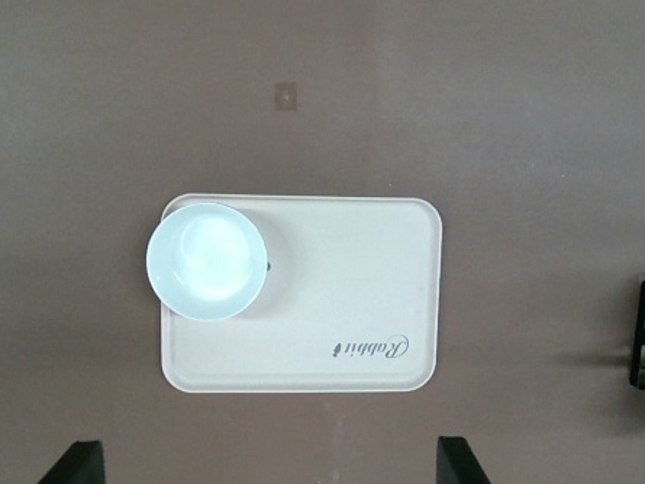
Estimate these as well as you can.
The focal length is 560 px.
Prompt: I'm checking: the spot at pixel (577,202) further than 44 inches from the camera? Return a boolean.
Response: False

Prompt: need distance the bowl at (206,261) to the spot at pixel (531,313)
Round it. If something is missing from the image, reply "can't see it".
Response: 15 inches

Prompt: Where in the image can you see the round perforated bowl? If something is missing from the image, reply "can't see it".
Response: can't see it

Prompt: Calculate the distance from the spot at pixel (355,374) to the spot at pixel (245,355). Round it.
Response: 5 inches

